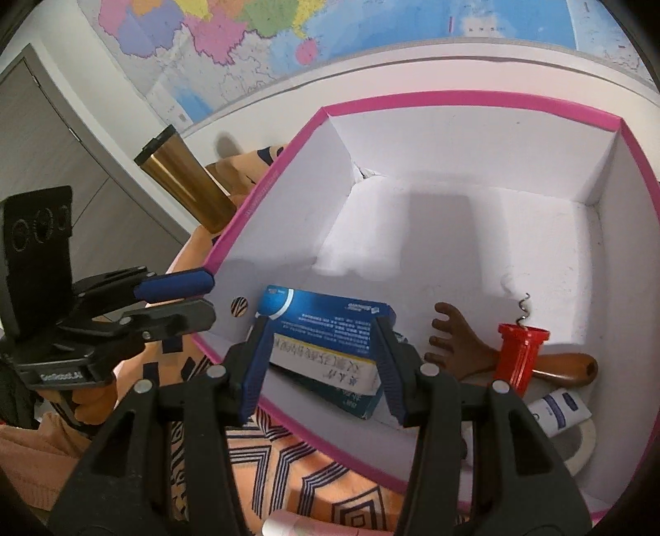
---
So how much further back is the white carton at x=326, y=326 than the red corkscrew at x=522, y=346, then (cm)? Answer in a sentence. Along the optical axis, the white carton at x=326, y=326 is offset behind the red corkscrew at x=522, y=346 by 6.6 centimeters.
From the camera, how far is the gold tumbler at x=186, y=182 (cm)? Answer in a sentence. From where the picture was taken, the gold tumbler at x=186, y=182 is about 34.3 centimeters away.
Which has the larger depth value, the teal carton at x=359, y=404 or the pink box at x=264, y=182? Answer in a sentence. Between the teal carton at x=359, y=404 and the pink box at x=264, y=182, the more distant from the lens is the pink box.
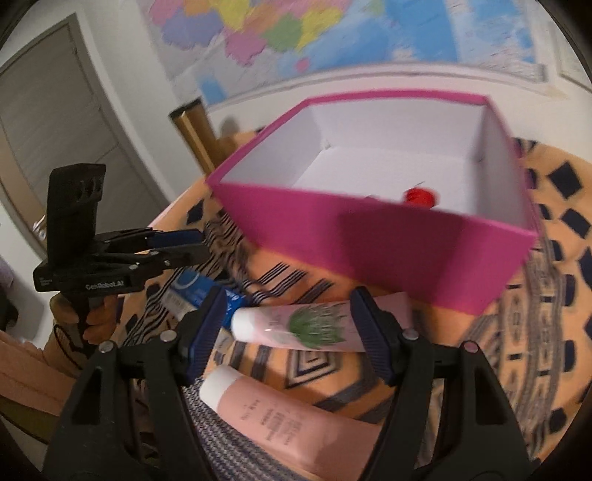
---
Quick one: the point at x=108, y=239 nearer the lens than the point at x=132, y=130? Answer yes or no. yes
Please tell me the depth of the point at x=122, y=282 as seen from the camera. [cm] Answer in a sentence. Along the camera's viewing axis, the point at x=122, y=282 is 12.6 centimeters out.
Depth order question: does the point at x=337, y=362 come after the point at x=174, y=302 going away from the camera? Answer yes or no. no
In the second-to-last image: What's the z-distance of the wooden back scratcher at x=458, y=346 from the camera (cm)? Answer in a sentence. From the lens, the wooden back scratcher at x=458, y=346 is about 14.6 centimeters away.
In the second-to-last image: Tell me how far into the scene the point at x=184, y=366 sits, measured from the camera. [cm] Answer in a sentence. The depth of the point at x=184, y=366 is 27.0 centimeters.
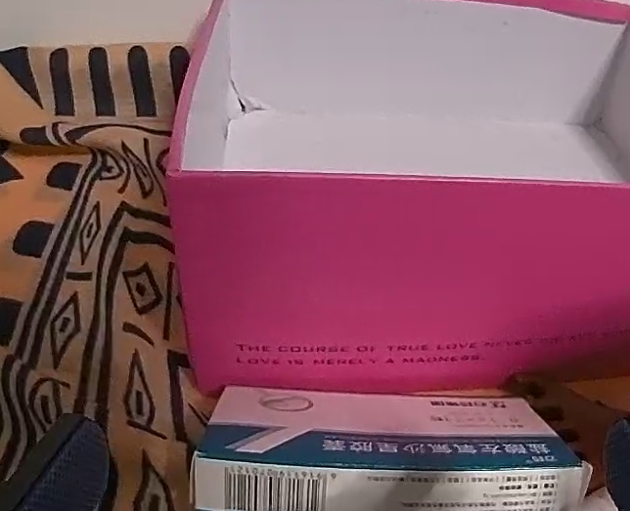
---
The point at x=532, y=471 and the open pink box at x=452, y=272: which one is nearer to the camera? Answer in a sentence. Between the point at x=532, y=471 and the open pink box at x=452, y=272, the one that comes first in depth is the point at x=532, y=471.
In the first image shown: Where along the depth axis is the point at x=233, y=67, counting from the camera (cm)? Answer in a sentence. The point at x=233, y=67 lies at roughly 27.0 centimeters from the camera.
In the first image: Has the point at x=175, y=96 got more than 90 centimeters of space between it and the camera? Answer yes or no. no
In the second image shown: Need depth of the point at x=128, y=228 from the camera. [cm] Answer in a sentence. As far as I can tell, the point at x=128, y=228 is 118.2 centimeters from the camera.
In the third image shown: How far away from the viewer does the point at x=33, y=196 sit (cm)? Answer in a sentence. The z-distance from the camera to the point at x=33, y=196 is 34.1 centimeters.
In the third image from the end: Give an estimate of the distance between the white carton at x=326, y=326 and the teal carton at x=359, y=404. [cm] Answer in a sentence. In the real scene, the white carton at x=326, y=326 and the teal carton at x=359, y=404 are separated by 6.1 centimeters, point to point.
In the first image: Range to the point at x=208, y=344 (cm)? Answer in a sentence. From the lens, the point at x=208, y=344 is about 13.9 centimeters away.
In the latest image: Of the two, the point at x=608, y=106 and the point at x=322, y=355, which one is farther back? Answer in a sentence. In terms of distance to the camera, between the point at x=608, y=106 and the point at x=322, y=355 the larger belongs to the point at x=608, y=106.
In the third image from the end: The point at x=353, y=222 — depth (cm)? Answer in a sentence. The camera is separated from the point at x=353, y=222 by 26.7 centimeters.
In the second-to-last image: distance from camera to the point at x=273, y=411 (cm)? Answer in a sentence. The camera sees the point at x=273, y=411 at a depth of 11.8 centimeters.
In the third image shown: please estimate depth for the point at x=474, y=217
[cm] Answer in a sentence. The camera is separated from the point at x=474, y=217 by 18.1 centimeters.
